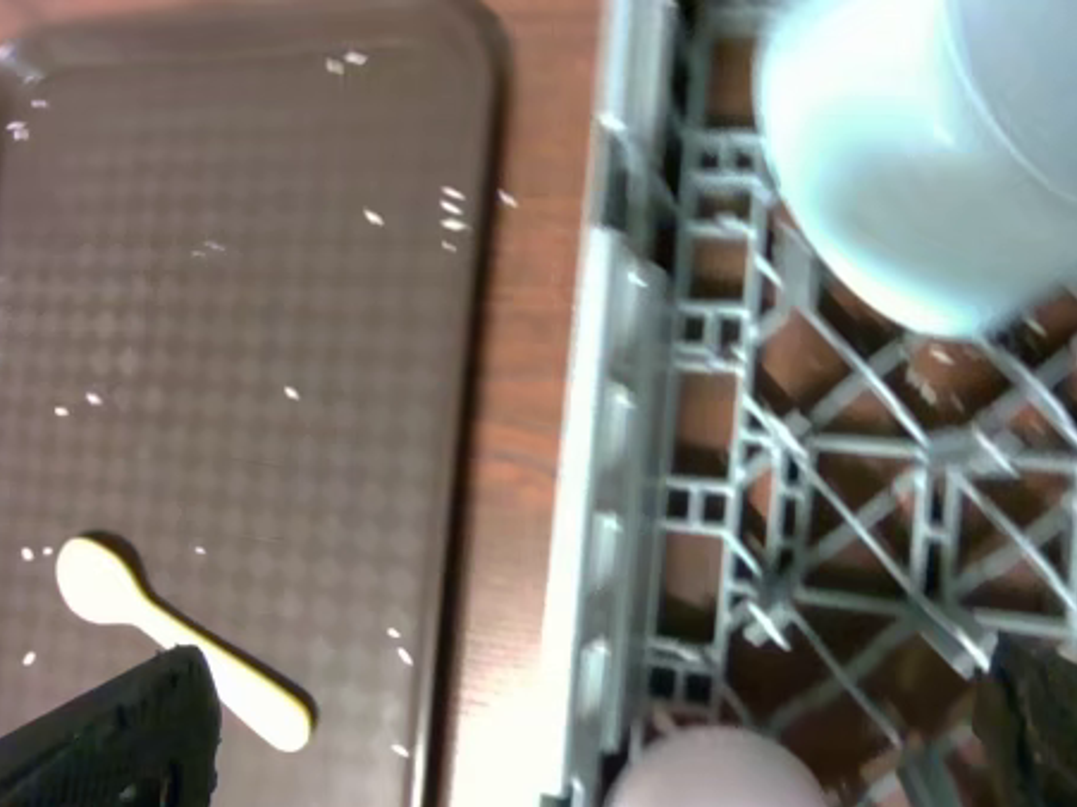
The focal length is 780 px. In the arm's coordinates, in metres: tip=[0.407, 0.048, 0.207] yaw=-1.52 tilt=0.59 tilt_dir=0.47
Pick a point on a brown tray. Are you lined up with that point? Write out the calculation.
Brown tray: pixel (225, 194)
Where the gripper would land: (723, 574)
Error right in the picture ~ -0.237 m
Error up in the picture ~ 0.173 m
Picture right, in the arm's axes = (cos(yaw), sin(yaw)) = (cos(-1.52), sin(-1.52)) = (0.051, -0.999)
Picture up, in the arm's axes = (-sin(yaw), cos(yaw)) = (0.999, 0.051)
Move = error right * picture right + error up * picture up = -0.237 * (0.051, -0.999) + 0.173 * (0.999, 0.051) = (0.161, 0.246) m
Goal = tip + move = (0.407, 0.048) + (0.161, 0.246) = (0.568, 0.294) m
Length of the move = sqrt(0.161**2 + 0.246**2) = 0.294 m
Lined up (within 0.02 m)? 0.294 >= 0.02, so no
